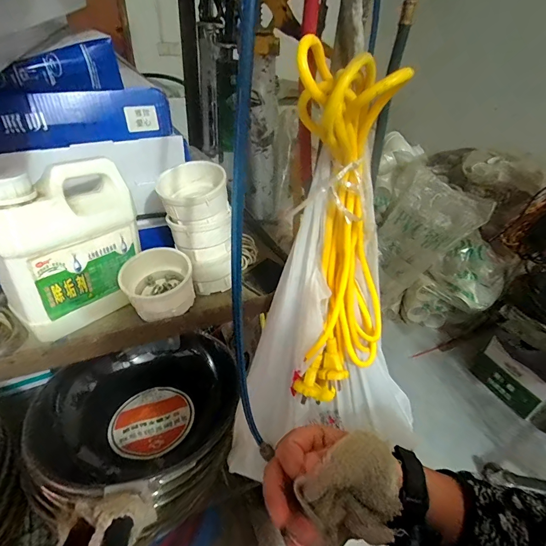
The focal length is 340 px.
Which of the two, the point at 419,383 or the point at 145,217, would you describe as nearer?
the point at 145,217

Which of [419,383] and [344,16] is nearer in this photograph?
[344,16]

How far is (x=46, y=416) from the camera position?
532 mm

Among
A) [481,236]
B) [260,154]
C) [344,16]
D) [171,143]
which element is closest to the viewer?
[344,16]

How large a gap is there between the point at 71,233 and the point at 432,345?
2.081 metres

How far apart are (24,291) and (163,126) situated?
275mm

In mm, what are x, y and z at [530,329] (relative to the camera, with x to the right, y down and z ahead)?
(1130, 247, 1481)

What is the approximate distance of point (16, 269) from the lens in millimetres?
319

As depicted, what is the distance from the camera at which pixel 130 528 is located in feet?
1.345

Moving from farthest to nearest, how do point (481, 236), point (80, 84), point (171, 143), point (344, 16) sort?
point (481, 236) > point (171, 143) > point (80, 84) > point (344, 16)

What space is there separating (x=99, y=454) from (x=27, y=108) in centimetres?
51.8

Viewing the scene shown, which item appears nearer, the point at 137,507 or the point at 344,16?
the point at 344,16

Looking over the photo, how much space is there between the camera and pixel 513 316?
1.717 meters

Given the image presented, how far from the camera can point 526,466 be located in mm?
1453

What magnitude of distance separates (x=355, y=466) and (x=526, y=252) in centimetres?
178.3

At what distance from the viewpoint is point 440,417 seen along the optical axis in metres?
1.661

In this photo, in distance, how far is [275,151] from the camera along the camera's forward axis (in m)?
0.581

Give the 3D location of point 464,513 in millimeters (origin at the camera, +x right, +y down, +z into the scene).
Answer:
(163, 204, 287)

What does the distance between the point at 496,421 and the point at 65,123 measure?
1.950 meters

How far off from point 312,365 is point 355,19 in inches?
13.59

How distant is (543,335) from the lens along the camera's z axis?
145.2 cm

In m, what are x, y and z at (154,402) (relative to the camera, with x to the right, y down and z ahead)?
(-0.244, 0.266, 0.694)

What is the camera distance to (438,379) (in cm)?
176.0
